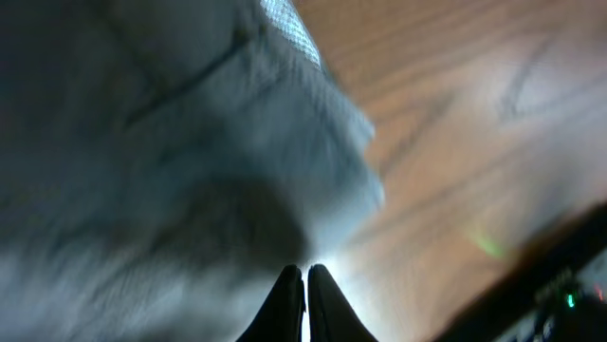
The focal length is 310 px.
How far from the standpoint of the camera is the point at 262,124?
141 millimetres

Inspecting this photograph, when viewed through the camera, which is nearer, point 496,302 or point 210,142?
point 210,142

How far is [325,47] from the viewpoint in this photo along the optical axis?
132 millimetres

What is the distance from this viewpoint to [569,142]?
244 millimetres

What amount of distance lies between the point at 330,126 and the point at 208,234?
79mm

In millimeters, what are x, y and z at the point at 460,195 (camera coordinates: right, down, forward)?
(105, 16, 208)

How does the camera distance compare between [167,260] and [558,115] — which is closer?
[167,260]

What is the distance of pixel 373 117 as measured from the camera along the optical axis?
15.5 cm

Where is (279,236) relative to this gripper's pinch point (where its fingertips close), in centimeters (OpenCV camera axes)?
(-1.3, 0.0, 6.7)

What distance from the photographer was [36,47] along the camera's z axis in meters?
0.102

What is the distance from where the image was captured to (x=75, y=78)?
109 mm

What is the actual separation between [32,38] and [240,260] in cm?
12.1

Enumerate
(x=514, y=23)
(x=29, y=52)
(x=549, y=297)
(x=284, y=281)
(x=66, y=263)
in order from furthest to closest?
1. (x=549, y=297)
2. (x=514, y=23)
3. (x=66, y=263)
4. (x=29, y=52)
5. (x=284, y=281)

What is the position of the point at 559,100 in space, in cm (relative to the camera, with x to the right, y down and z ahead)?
(18.2, -5.2, 21.9)

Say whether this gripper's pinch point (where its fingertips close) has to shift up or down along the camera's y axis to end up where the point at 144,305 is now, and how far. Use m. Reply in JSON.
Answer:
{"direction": "down", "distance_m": 0.031}

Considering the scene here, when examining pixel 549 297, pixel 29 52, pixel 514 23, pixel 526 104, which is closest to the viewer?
pixel 29 52

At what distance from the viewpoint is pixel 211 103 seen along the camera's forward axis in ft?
0.426

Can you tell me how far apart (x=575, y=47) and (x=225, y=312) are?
0.278m

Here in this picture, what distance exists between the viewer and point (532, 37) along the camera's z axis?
0.606 ft

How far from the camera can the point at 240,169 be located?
0.470 feet

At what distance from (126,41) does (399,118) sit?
12.7cm

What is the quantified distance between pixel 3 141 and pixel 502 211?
0.957 ft

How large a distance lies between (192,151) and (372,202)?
0.100m

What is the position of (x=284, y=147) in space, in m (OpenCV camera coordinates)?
(-0.010, -0.012, 0.148)

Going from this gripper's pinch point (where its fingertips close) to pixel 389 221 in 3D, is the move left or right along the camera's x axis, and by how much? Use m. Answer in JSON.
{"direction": "right", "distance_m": 0.051}

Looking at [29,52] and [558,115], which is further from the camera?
[558,115]

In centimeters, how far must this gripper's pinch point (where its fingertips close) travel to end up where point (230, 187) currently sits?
6.5
